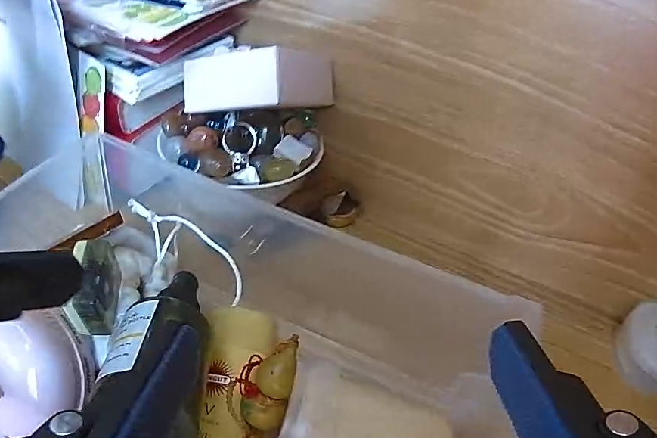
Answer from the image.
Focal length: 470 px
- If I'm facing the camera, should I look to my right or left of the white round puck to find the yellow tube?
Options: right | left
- right
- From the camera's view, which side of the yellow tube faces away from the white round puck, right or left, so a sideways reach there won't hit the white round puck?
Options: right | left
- left
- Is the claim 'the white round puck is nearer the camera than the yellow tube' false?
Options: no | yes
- yes
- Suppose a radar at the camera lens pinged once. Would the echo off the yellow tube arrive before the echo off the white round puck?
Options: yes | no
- yes
